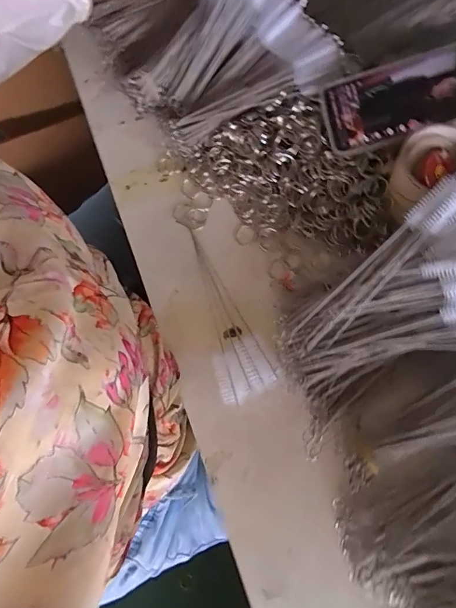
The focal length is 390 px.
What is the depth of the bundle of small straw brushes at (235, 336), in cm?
38.5
